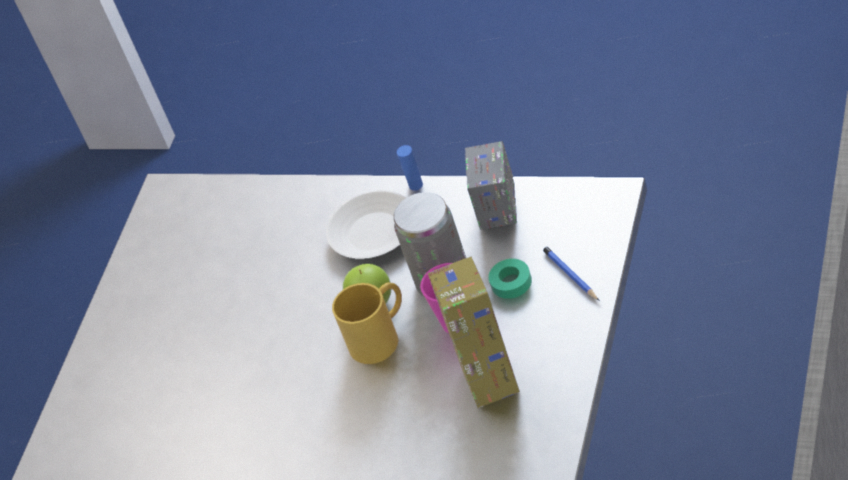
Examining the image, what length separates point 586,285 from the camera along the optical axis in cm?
291.7

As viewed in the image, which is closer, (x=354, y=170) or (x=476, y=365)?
(x=476, y=365)

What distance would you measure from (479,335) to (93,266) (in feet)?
5.67

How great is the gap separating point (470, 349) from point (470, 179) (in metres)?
0.36

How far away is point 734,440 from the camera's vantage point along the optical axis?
355.2 cm

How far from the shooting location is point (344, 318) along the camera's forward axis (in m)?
2.93

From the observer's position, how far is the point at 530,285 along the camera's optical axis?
2.96 metres

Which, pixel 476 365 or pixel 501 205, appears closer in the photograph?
pixel 476 365

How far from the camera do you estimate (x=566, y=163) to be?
4.13 meters

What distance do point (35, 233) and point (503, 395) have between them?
1.85 metres

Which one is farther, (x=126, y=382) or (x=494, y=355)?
(x=126, y=382)

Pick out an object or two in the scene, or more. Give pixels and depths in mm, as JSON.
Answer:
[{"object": "jar", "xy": [426, 234], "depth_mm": 2876}, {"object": "cylinder", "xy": [410, 168], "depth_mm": 3117}]

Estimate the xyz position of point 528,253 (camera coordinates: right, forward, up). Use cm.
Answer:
(15.9, 300.2, -2.0)

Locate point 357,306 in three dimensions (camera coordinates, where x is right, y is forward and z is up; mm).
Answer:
(-99, 2941, -99)

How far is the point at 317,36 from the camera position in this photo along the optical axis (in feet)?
15.11

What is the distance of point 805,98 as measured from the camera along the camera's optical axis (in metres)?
4.09

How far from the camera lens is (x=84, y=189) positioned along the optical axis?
174.62 inches

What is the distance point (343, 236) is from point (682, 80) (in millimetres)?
1338
